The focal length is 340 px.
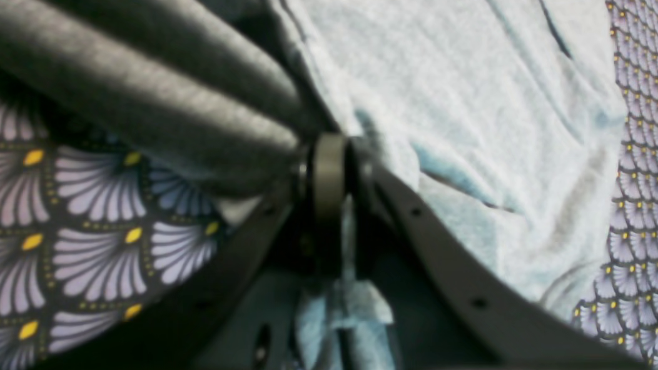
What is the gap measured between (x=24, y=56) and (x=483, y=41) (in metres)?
0.236

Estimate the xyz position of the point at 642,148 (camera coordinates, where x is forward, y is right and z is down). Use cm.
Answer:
(32.8, 31.5, -3.7)

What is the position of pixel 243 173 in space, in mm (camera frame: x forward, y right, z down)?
(127, -31, -4)

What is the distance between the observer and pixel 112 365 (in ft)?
0.156

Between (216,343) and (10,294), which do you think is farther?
(10,294)

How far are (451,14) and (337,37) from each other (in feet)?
0.291

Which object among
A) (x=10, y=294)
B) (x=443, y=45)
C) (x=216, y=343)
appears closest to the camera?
(x=216, y=343)

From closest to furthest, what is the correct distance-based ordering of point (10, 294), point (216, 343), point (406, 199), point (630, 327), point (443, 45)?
point (216, 343) < point (406, 199) < point (10, 294) < point (443, 45) < point (630, 327)

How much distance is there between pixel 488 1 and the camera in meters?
0.231

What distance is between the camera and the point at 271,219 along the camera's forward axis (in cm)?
8.3

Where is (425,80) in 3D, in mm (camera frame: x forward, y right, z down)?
(200, 57, -62)

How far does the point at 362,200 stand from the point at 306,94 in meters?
0.053

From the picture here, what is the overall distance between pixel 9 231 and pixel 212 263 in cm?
9.2

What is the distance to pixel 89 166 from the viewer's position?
4.88 inches

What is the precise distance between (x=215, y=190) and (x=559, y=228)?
244 mm

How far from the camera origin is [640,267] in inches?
11.96

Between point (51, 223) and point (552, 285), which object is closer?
point (51, 223)

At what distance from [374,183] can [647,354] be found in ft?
1.228

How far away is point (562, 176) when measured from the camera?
10.10 inches

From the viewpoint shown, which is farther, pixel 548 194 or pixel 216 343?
pixel 548 194

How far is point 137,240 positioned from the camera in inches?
5.04

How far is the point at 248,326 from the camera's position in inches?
2.55

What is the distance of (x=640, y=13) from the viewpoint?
34.8cm
